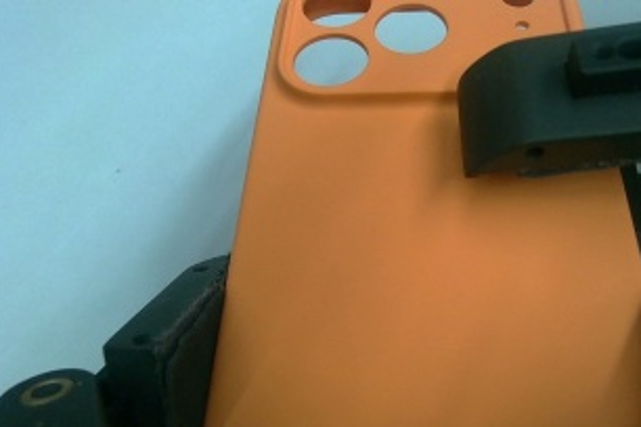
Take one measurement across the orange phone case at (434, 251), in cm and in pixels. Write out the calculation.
Actual span ~ 7.4 cm
Edge pixels: (233, 251), (637, 251)
Span in the image = 637 - 233 = 404 px
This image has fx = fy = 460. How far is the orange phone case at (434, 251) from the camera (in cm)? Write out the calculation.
Distance = focal length * actual span / span in the image = 460 * 7.4 / 404 = 8.4 cm
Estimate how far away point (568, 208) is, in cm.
8.4
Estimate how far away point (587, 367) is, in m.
0.075
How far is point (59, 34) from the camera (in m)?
0.182
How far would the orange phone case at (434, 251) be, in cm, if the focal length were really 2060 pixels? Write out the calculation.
Distance = focal length * actual span / span in the image = 2060 * 7.4 / 404 = 37.7 cm
